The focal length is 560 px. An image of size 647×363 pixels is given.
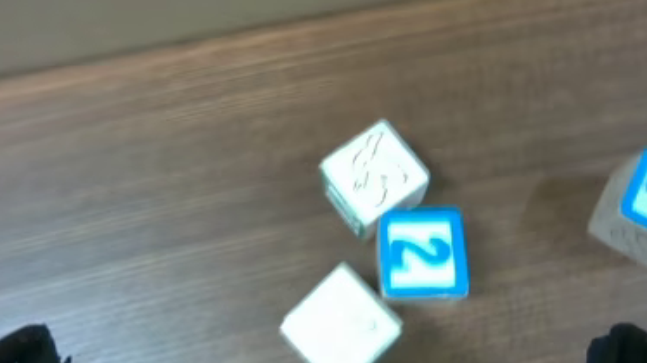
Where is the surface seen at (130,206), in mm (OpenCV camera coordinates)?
(-85, 11, 249)

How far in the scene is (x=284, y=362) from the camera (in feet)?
0.735

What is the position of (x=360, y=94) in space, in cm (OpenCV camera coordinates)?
(1.7, -4.1, 25.9)

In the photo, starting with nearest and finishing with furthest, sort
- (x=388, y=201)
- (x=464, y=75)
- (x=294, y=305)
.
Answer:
(x=388, y=201)
(x=294, y=305)
(x=464, y=75)

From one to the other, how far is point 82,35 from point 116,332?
13.7cm

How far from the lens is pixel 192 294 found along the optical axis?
9.25 inches

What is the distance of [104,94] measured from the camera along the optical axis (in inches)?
10.57

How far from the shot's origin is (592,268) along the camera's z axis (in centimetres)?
22.6

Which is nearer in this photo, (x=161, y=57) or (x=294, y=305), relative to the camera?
(x=294, y=305)

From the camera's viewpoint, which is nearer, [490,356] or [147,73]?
[490,356]

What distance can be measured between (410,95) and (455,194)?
0.051 metres

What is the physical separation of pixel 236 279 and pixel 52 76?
0.138m

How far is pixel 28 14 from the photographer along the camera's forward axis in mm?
245

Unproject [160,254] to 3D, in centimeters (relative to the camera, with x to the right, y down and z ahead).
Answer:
(-7.0, 3.1, 24.1)

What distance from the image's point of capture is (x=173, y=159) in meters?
0.255

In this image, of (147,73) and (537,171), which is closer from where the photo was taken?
(537,171)

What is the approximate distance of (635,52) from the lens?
0.841 feet

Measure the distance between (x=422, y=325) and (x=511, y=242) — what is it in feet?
0.165

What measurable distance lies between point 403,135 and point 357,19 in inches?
2.60

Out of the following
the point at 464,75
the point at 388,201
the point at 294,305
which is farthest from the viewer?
the point at 464,75

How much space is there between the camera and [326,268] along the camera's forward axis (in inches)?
9.23

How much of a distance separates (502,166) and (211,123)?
0.132 meters

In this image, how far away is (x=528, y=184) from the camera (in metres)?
0.240
